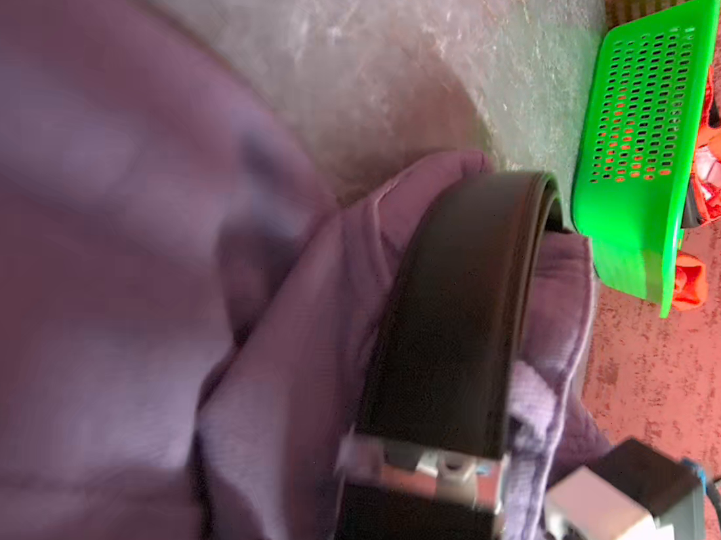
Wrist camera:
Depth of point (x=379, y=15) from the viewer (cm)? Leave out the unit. 15.9
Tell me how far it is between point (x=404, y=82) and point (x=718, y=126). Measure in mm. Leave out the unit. 541
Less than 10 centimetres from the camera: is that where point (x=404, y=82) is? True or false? false
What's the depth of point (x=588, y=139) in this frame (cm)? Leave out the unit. 42.3
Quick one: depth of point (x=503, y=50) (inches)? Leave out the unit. 9.8
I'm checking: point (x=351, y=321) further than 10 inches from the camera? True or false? false
